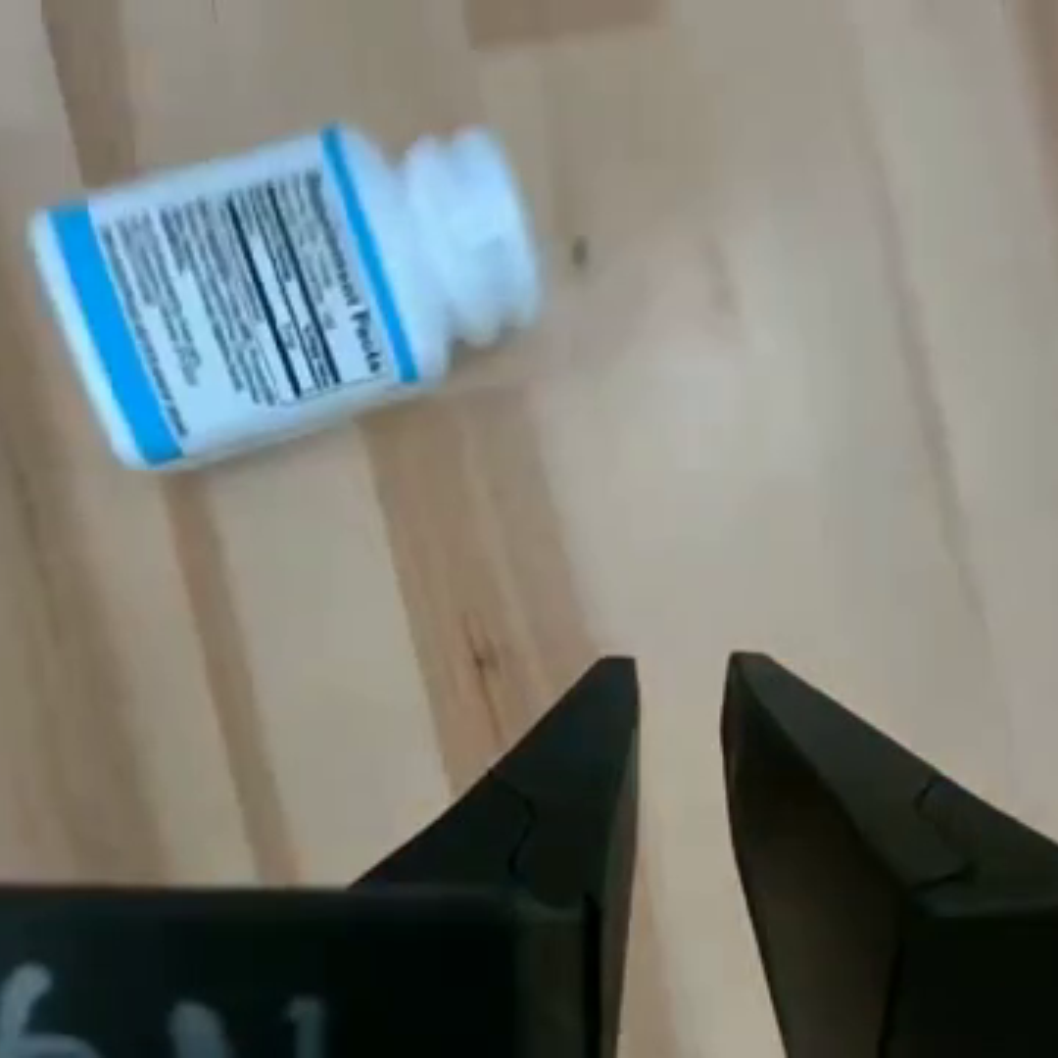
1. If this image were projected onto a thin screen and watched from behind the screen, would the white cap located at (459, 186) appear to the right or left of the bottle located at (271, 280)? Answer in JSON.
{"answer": "left"}
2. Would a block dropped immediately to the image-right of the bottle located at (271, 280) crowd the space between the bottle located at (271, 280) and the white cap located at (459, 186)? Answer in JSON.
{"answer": "yes"}
